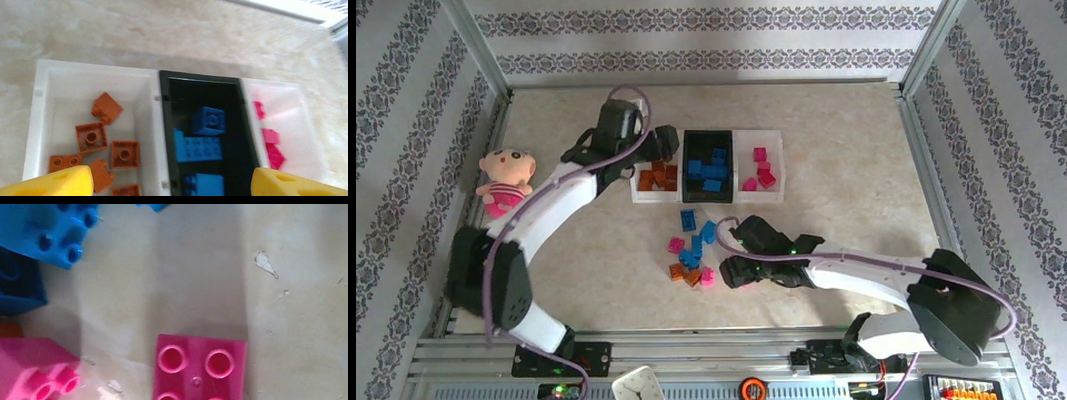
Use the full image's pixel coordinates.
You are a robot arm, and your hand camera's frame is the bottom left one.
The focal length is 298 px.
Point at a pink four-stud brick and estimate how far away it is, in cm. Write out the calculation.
Location: (198, 393)
Edges: (154, 379), (243, 387)
Span in the image = √((243 - 154)² + (387 - 379)²) = 89 px
Actual span ≈ 3.1 cm
Distance = focal length · actual span / span in the image = 298 · 3.1 / 89 = 10.4 cm
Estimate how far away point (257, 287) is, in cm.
11.9
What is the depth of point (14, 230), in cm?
10.0
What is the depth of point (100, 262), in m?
0.13
